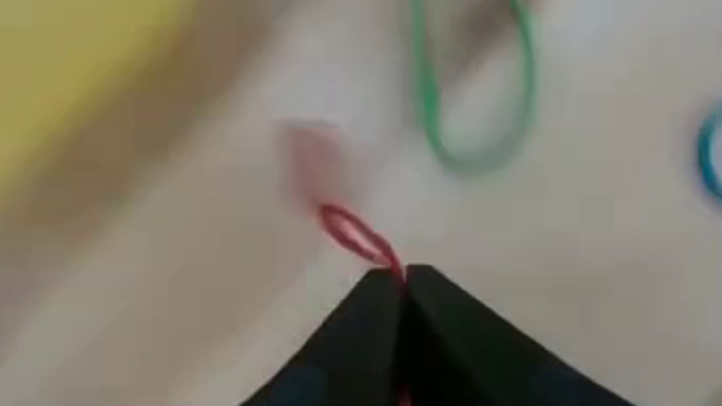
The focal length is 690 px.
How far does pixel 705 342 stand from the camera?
15.7 cm

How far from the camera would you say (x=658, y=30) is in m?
0.16

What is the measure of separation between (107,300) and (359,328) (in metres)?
0.12

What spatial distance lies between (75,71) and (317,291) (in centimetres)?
8.8

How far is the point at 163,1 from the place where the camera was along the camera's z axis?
18.0cm

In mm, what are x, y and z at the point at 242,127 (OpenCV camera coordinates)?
(-30, -19, 175)

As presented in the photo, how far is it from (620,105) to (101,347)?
141 millimetres

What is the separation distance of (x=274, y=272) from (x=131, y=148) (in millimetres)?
50

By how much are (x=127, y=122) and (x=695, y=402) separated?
6.00 inches

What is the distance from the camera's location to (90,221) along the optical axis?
0.586 feet

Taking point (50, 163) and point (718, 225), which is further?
point (50, 163)

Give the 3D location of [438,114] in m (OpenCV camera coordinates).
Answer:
(0.019, -0.022, 0.169)

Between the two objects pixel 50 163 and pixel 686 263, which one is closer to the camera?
pixel 686 263

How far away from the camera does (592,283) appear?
161mm

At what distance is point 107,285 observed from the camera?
0.18 meters

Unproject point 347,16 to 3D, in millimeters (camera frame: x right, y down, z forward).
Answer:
(-4, -47, 173)

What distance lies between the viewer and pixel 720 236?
0.519ft

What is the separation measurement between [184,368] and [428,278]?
94 mm

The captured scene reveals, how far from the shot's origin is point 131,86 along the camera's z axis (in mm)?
180

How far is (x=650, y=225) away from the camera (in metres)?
0.16
